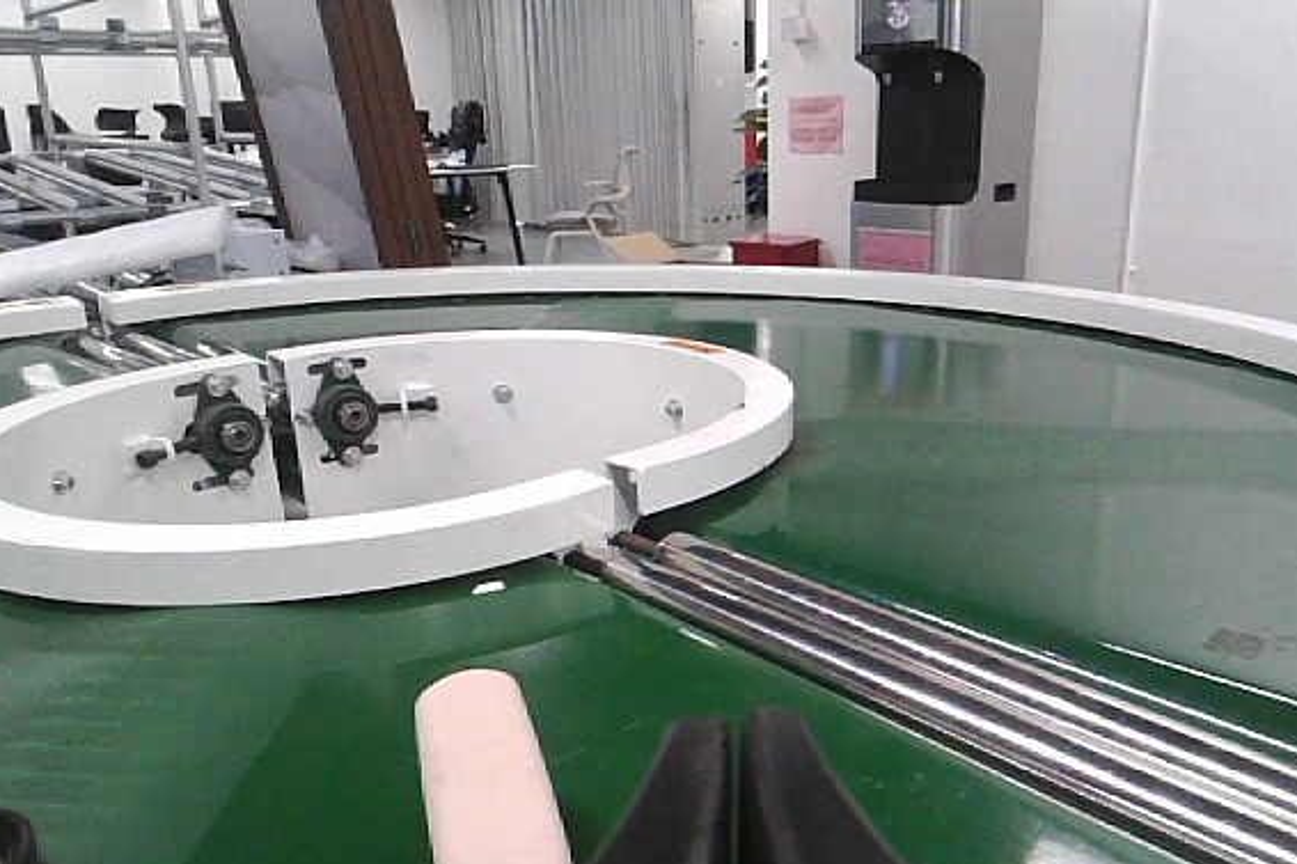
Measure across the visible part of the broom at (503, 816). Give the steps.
Actual size ~ 3.8 cm
Opposite edges: (430, 835), (557, 803)
Apparent size = sqrt((557 - 430)**2 + (835 - 803)**2) = 131 px
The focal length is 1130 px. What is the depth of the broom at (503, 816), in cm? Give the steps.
Depth = focal length * actual size / apparent size = 1130 * 3.8 / 131 = 32.8 cm
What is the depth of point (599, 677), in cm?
54.1
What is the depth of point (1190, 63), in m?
3.184
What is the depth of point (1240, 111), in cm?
310.8
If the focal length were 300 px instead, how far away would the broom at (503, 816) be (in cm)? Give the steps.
Depth = focal length * actual size / apparent size = 300 * 3.8 / 131 = 8.7 cm
